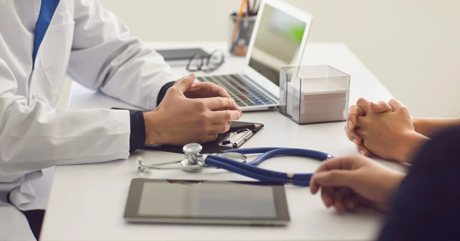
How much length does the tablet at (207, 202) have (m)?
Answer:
0.232 meters
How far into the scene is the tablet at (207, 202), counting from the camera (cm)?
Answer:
109.7 centimeters
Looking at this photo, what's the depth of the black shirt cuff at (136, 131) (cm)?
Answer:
125.9 centimeters
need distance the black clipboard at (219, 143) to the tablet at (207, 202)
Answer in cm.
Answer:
21.2 centimeters
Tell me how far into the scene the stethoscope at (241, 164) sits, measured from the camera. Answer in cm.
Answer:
115.8 centimeters
